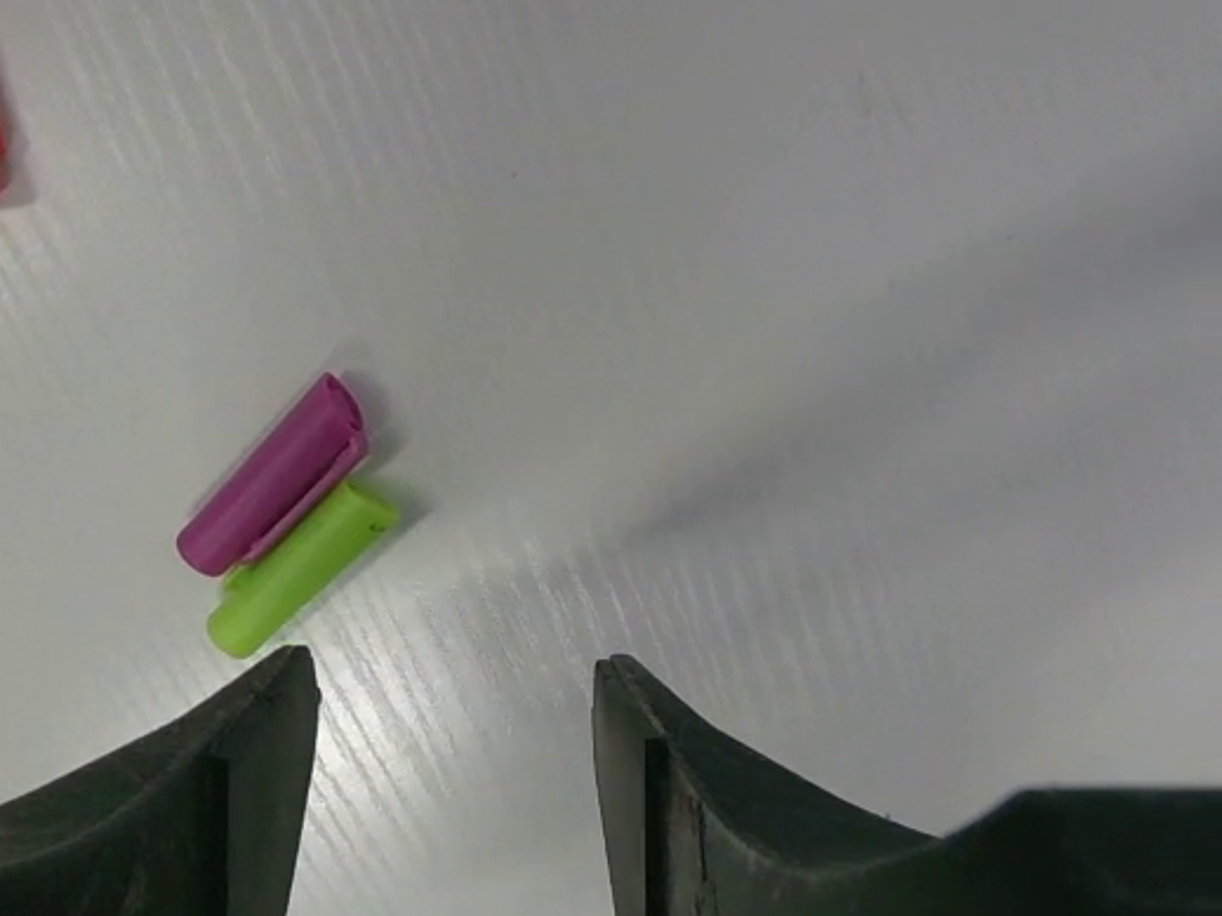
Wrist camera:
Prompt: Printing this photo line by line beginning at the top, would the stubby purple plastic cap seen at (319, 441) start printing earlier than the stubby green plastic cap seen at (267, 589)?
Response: yes

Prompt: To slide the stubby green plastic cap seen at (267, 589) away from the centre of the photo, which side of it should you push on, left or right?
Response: right

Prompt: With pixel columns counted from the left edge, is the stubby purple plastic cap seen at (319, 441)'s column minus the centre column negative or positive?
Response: negative

